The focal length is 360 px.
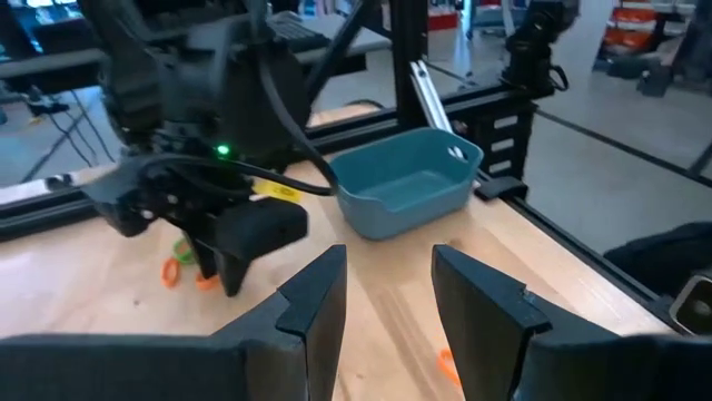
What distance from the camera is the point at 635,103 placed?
8.098ft

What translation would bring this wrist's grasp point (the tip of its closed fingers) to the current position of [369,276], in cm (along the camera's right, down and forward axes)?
(0.0, 4.7, 21.7)

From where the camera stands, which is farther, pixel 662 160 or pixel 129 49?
pixel 662 160

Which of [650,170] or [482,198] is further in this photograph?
[650,170]

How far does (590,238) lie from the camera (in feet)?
4.738

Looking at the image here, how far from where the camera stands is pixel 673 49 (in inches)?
103.85

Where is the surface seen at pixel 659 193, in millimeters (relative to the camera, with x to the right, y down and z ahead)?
(1383, -49, 1641)

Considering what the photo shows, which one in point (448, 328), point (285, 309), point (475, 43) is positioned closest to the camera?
point (285, 309)

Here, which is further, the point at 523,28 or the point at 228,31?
the point at 523,28

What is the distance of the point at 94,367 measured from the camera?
1.39 inches

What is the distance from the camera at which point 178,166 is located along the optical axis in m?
0.255

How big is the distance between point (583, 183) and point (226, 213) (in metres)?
1.938

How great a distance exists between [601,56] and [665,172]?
5.753 feet

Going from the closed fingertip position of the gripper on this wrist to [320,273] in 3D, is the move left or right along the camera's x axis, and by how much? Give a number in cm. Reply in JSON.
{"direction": "left", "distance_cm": 1.9}

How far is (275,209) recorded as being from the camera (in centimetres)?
26.5

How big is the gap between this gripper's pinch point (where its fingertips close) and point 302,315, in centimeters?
5.0

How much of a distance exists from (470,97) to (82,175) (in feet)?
2.116

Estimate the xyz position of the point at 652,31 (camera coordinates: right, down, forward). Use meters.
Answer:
(2.231, -1.307, 2.711)

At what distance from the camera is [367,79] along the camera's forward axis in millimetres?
818

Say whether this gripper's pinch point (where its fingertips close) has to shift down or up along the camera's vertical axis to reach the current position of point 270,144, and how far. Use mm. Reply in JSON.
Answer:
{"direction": "up", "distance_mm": 55}

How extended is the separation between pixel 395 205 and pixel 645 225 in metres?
1.571

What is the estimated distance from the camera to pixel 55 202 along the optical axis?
0.485 m

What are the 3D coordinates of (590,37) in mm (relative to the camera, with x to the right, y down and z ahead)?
(1927, -1387, 2970)

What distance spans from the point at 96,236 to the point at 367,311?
1.159 feet

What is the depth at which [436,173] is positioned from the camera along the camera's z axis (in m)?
0.443

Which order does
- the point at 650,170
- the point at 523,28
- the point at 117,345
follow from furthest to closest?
the point at 650,170, the point at 523,28, the point at 117,345

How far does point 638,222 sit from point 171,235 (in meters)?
1.759
